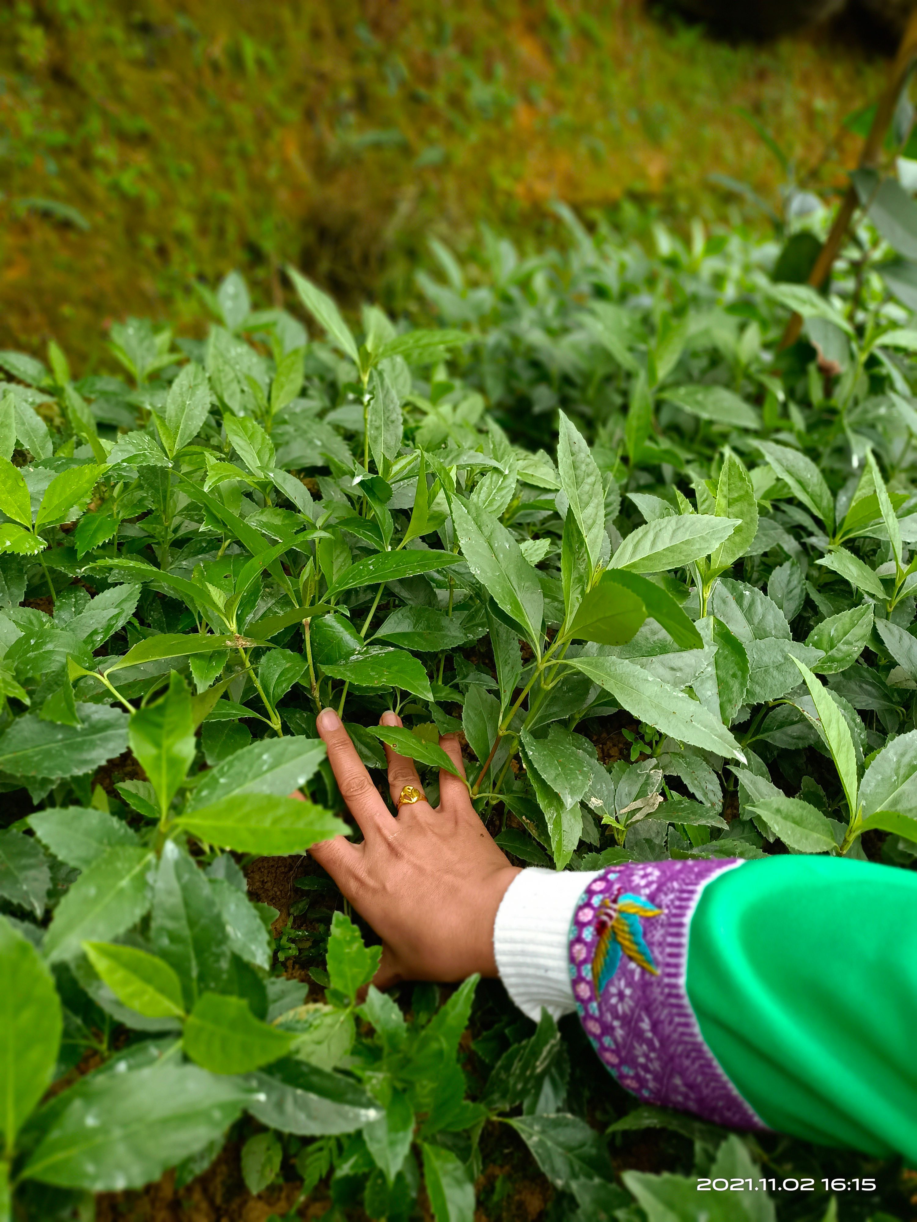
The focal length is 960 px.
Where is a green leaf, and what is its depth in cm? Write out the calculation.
Location: (134, 1127)
Endpoints: (23, 1171), (246, 1088)
Size in pixels = sqrt((246 - 23)^2 + (1171 - 1088)^2) = 238 px
Real size: about 10.3 cm
Depth = focal length * real size / size in pixels = 960 * 10.3 / 238 = 41.5 cm
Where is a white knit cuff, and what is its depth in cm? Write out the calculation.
Location: (538, 939)
Endpoints: (531, 1017), (544, 870)
Size in pixels = sqrt((544 - 531)^2 + (1017 - 870)^2) = 148 px
Real size: about 8.6 cm
Depth = focal length * real size / size in pixels = 960 * 8.6 / 148 = 55.8 cm
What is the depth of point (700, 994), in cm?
49.7
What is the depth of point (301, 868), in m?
0.635
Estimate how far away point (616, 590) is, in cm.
55.1
